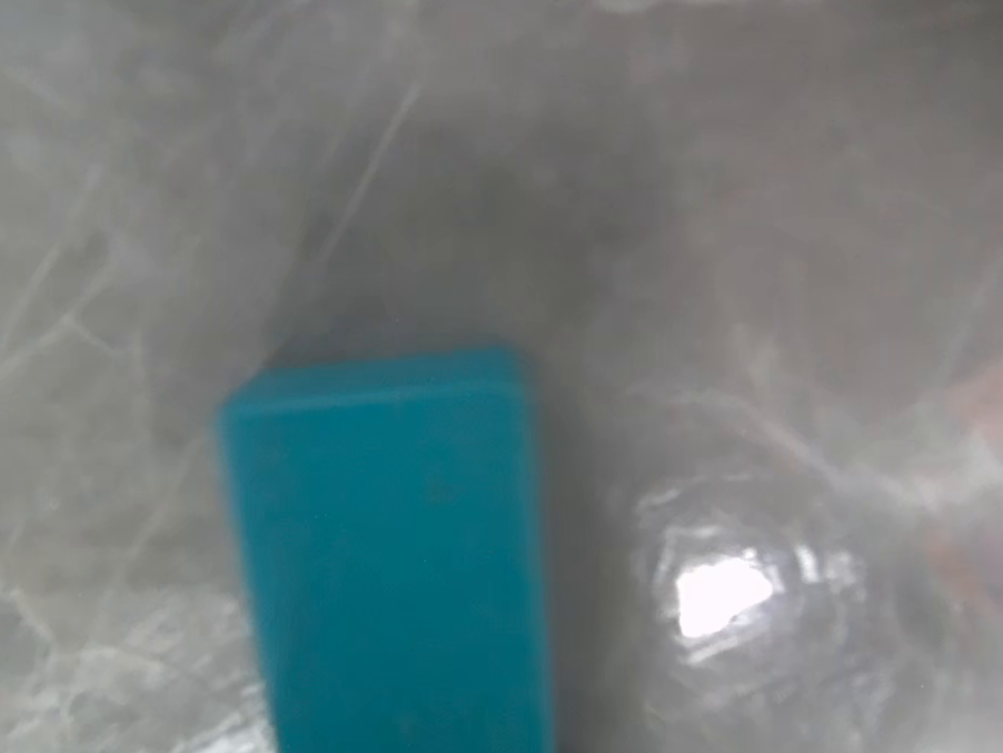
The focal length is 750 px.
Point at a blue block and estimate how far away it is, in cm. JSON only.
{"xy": [385, 729], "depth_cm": 7.5}
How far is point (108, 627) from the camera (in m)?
0.090
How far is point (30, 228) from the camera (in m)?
0.079
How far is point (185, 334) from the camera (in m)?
0.081
